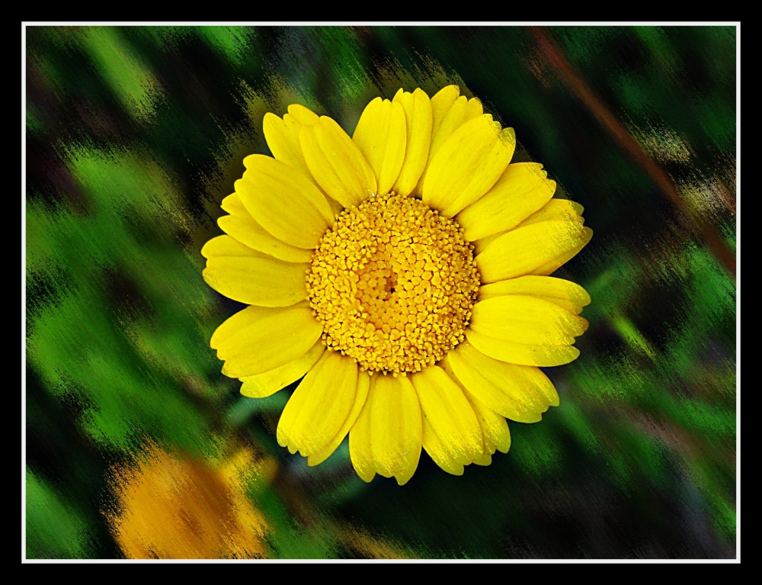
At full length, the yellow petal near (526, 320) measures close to 12 millimeters.
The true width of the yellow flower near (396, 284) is 40 millimeters.
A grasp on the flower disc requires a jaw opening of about 18 millimeters.
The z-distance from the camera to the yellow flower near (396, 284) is 75 millimeters.
